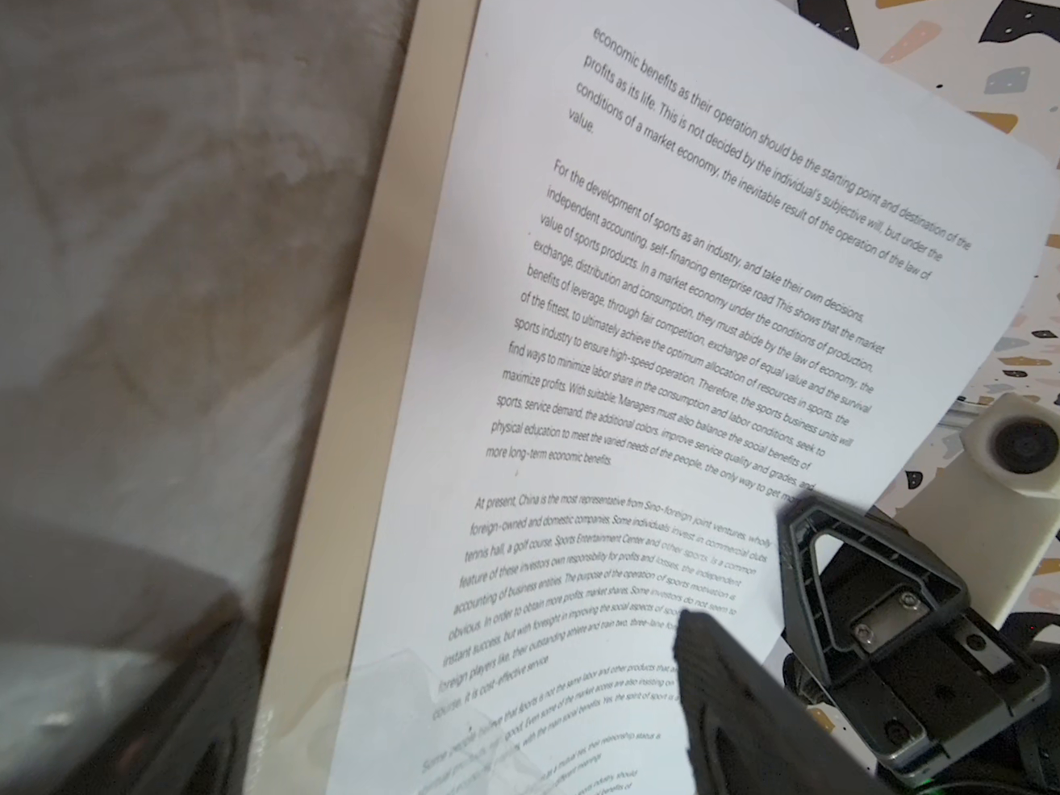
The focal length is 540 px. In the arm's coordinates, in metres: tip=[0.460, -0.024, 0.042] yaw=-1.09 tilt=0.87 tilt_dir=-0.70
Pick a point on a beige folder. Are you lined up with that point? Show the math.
Beige folder: pixel (292, 735)
Spot straight below the gripper: (360, 586)
Error right in the image ≈ -0.017 m
Error up in the image ≈ -0.022 m
Image right, in the arm's axes = (cos(yaw), sin(yaw)) = (cos(-1.09), sin(-1.09)) = (0.462, -0.887)
Image up, in the arm's axes = (-sin(yaw), cos(yaw)) = (0.887, 0.462)
Move = error right * image right + error up * image up = -0.017 * (0.462, -0.887) + (-0.022) * (0.887, 0.462) = (-0.027, 0.005) m
Goal = tip + move = (0.460, -0.024) + (-0.027, 0.005) = (0.433, -0.019) m
Distance to move = sqrt((-0.027)^2 + 0.005^2) = 0.027 m
Lined up (within 0.02 m)? 0.027 >= 0.02, so no
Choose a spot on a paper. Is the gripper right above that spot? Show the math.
Paper: pixel (738, 244)
Spot straight below the gripper: (360, 586)
Error right in the image ≈ 0.125 m
Error up in the image ≈ 0.065 m
Image right, in the arm's axes = (cos(yaw), sin(yaw)) = (cos(-1.09), sin(-1.09)) = (0.462, -0.887)
Image up, in the arm's axes = (-sin(yaw), cos(yaw)) = (0.887, 0.462)
Move = error right * image right + error up * image up = 0.125 * (0.462, -0.887) + 0.065 * (0.887, 0.462) = (0.115, -0.081) m
Goal = tip + move = (0.460, -0.024) + (0.115, -0.081) = (0.575, -0.105) m
Distance to move = sqrt(0.115^2 + (-0.081)^2) = 0.141 m
Lined up (within 0.02 m)? 0.141 >= 0.02, so no
